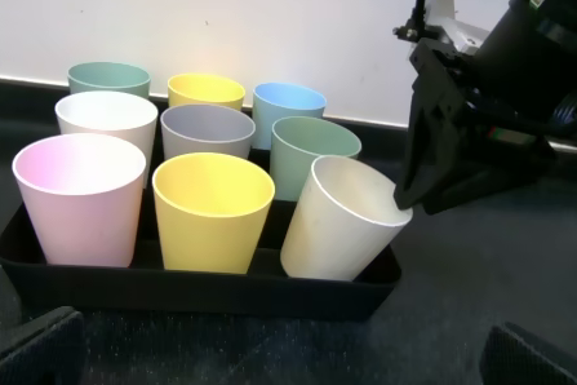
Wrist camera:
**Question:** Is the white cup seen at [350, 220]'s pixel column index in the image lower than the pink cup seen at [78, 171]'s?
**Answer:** no

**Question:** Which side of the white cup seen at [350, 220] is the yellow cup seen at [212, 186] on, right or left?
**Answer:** left

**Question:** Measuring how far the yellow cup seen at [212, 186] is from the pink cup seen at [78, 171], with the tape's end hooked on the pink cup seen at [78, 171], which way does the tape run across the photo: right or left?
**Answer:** right

